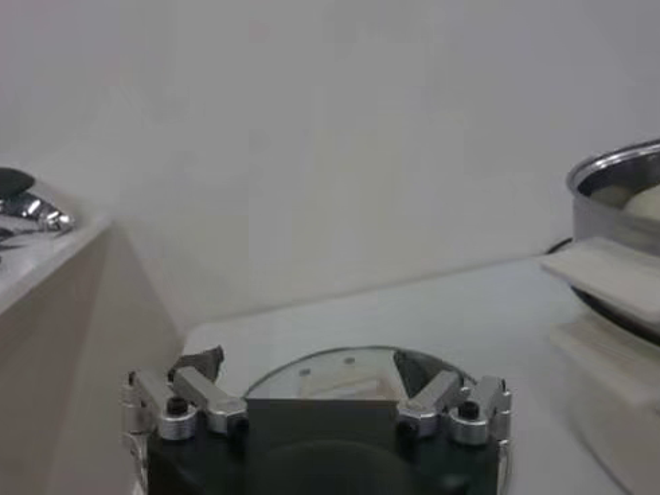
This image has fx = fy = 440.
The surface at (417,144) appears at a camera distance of 646 mm.
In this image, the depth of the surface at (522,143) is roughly 662 mm.
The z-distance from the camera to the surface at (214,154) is 617 mm.
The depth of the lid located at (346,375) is 420 mm.
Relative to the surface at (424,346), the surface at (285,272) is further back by 139 mm.
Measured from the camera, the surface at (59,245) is 503 mm away.
